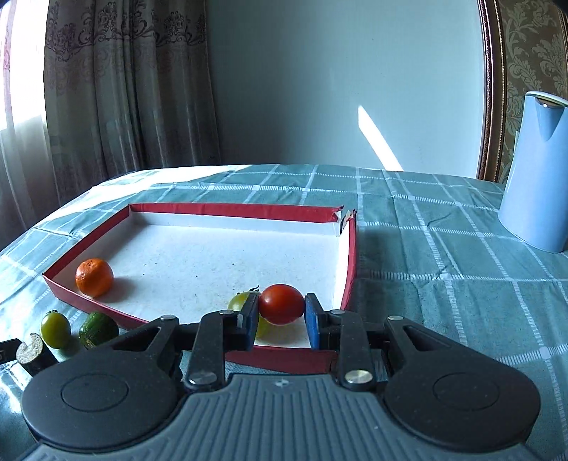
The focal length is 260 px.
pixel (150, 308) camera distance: 21.9 cm
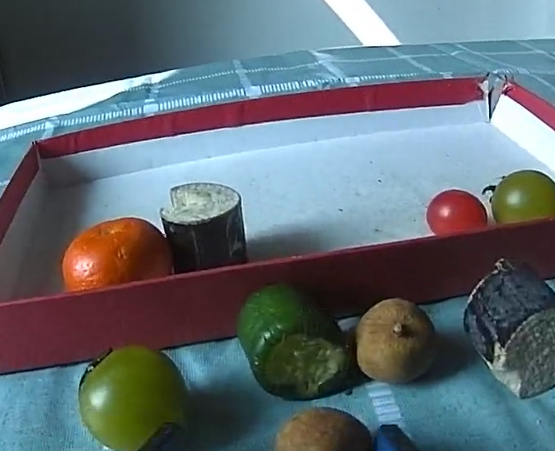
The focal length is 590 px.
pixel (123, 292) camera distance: 19.6 cm
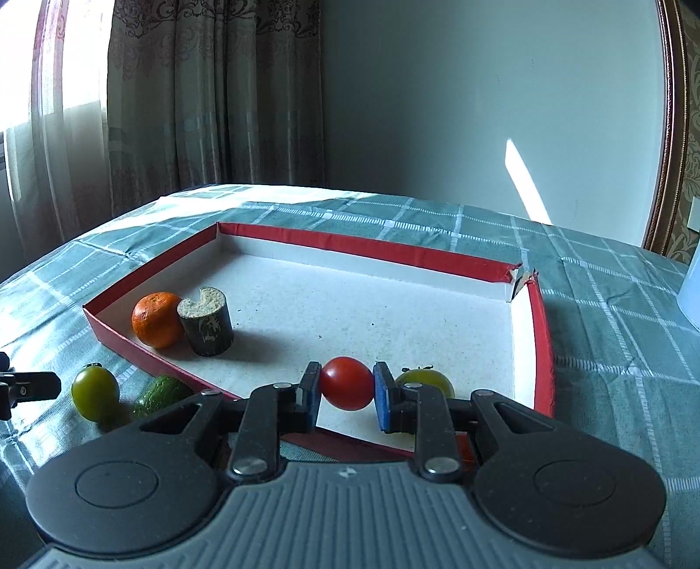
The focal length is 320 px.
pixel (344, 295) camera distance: 27.3 cm
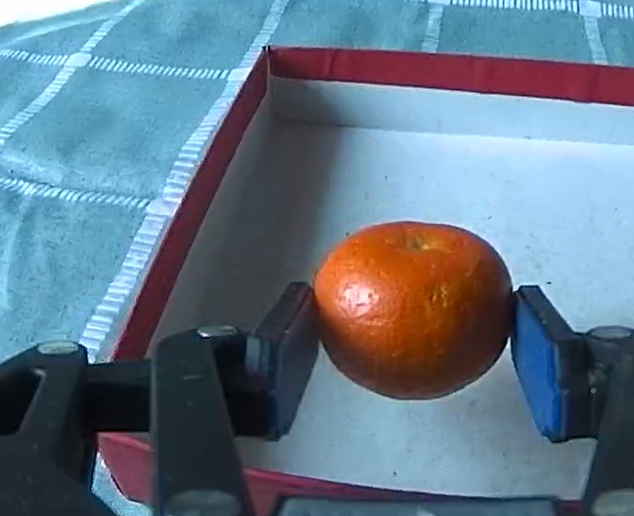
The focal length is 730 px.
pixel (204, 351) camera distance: 10.3 cm
